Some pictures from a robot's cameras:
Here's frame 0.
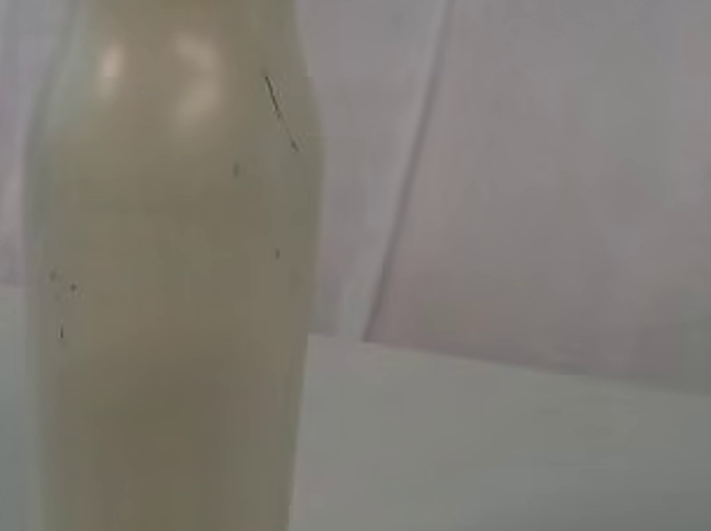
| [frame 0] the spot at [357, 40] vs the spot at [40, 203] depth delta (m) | 0.370 |
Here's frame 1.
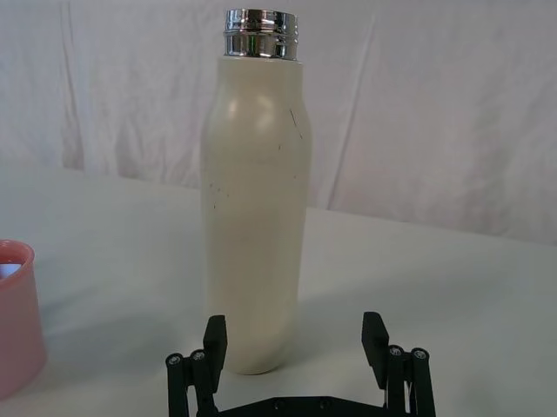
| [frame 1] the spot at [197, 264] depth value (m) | 0.371 |
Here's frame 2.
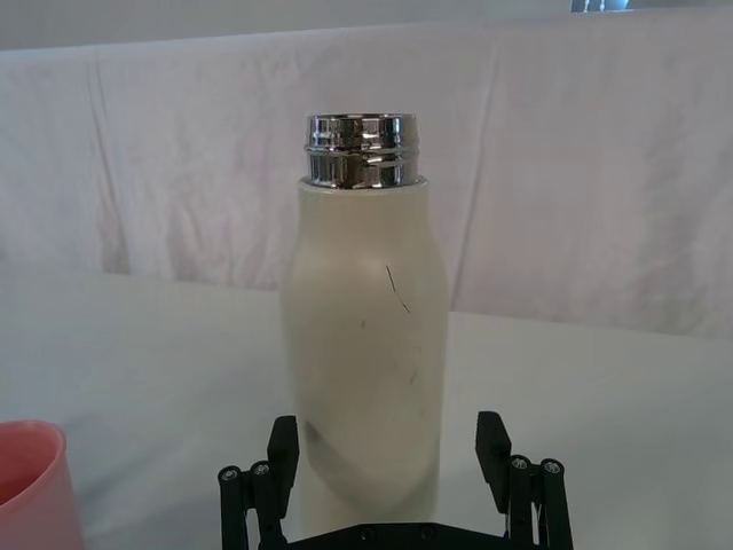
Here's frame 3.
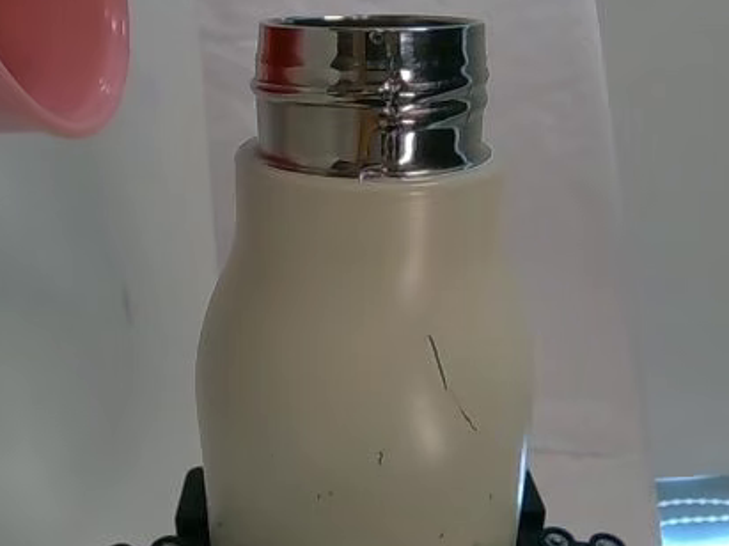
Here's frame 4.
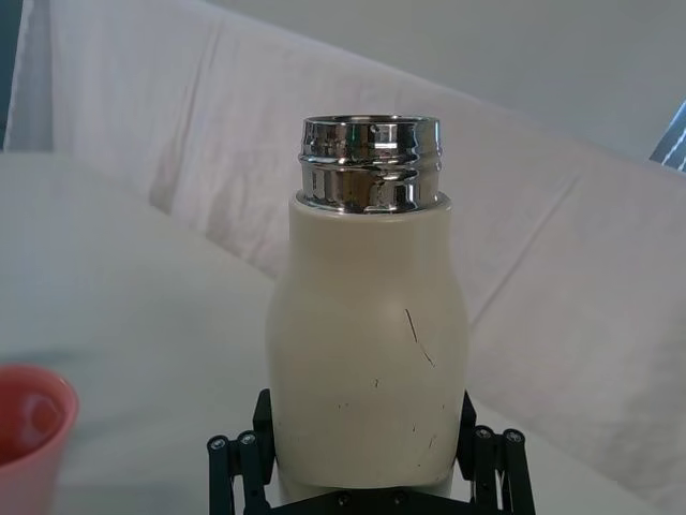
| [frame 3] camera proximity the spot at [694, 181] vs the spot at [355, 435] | spot at [355, 435] |
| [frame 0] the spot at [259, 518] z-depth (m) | 0.203 |
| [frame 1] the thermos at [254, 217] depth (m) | 0.181 |
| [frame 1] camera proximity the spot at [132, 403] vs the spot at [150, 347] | spot at [132, 403] |
